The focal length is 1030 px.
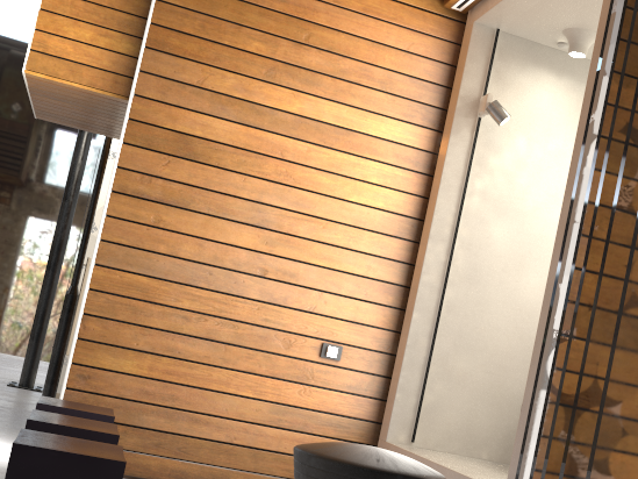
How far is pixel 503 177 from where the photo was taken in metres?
5.94

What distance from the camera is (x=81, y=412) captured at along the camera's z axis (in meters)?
4.70

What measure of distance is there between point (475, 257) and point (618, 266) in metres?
4.46

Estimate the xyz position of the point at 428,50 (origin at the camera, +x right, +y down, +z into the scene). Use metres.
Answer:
(0.64, -1.10, 6.09)

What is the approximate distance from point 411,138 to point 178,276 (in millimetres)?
1560

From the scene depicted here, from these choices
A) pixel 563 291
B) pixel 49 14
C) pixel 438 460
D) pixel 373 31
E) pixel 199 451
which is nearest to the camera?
pixel 563 291

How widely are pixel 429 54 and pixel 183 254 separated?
1.85 metres

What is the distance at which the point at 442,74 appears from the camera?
610 cm

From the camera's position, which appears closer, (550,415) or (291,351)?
(550,415)

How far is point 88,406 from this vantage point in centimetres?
503

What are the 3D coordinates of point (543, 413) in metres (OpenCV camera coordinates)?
(0.34, 0.26, 1.51)

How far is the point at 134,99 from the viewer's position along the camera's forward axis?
571 cm

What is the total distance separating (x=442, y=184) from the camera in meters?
5.86

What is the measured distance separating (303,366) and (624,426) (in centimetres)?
451

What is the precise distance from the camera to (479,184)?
5908 mm

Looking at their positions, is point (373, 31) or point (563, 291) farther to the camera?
point (373, 31)

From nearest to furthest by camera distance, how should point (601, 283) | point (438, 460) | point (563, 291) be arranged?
point (601, 283), point (563, 291), point (438, 460)

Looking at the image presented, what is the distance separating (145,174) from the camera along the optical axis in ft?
18.7

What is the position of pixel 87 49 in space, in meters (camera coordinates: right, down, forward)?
(-1.47, -1.21, 6.85)

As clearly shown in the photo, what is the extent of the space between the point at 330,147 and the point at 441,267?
36.7 inches

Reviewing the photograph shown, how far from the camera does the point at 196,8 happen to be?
582cm

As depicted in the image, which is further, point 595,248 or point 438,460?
point 438,460

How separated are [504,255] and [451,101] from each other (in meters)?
0.95
